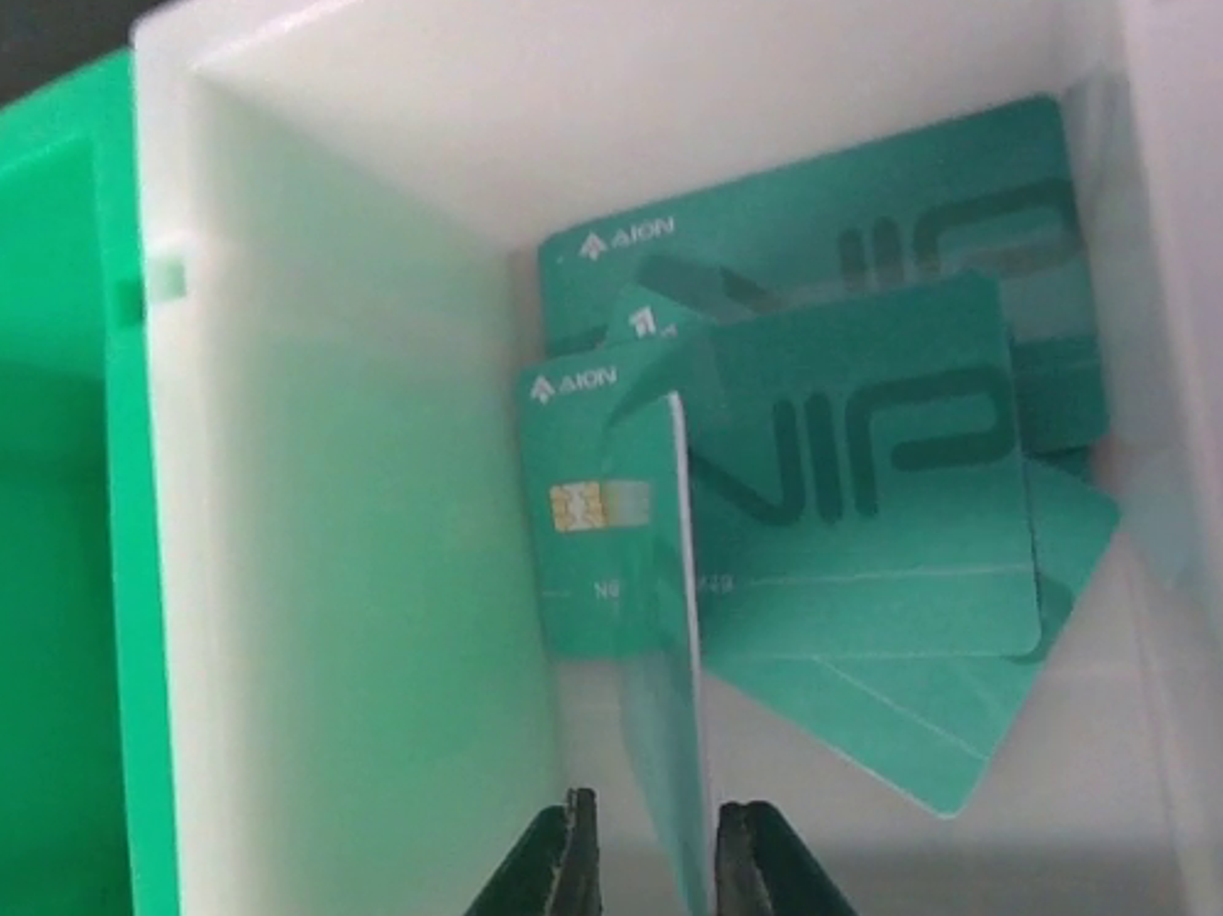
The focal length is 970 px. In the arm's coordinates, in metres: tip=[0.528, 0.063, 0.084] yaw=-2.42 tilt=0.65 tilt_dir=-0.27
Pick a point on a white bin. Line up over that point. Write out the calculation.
White bin: at (1170, 904)
Spot straight below the gripper: (814, 750)
Error right in the picture ≈ 0.051 m
Error up in the picture ≈ -0.018 m
Picture right, in the arm's axes = (cos(yaw), sin(yaw)) = (cos(-2.42), sin(-2.42)) = (-0.751, -0.661)
Picture up, in the arm's axes = (-sin(yaw), cos(yaw)) = (0.661, -0.751)
Move = error right × picture right + error up × picture up = 0.051 × (-0.751, -0.661) + (-0.018) × (0.661, -0.751) = (-0.050, -0.020) m
Target = tip + move = (0.528, 0.063) + (-0.050, -0.020) = (0.478, 0.043) m
Length of the move = √((-0.050)² + (-0.020)²) = 0.054 m
Lined up to begin with (within 0.02 m)? 0.054 ≥ 0.02, so no
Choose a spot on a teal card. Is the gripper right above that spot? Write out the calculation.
Teal card: at (924, 720)
Spot straight below the gripper: (814, 750)
Error right in the picture ≈ 0.018 m
Error up in the picture ≈ 0.007 m
Picture right, in the arm's axes = (cos(yaw), sin(yaw)) = (cos(-2.42), sin(-2.42)) = (-0.751, -0.661)
Picture up, in the arm's axes = (-sin(yaw), cos(yaw)) = (0.661, -0.751)
Move = error right × picture right + error up × picture up = 0.018 × (-0.751, -0.661) + 0.007 × (0.661, -0.751) = (-0.009, -0.017) m
Target = tip + move = (0.528, 0.063) + (-0.009, -0.017) = (0.519, 0.046) m
Length of the move = √((-0.009)² + (-0.017)²) = 0.019 m
Lined up (within 0.02 m)? 0.019 < 0.02, so yes
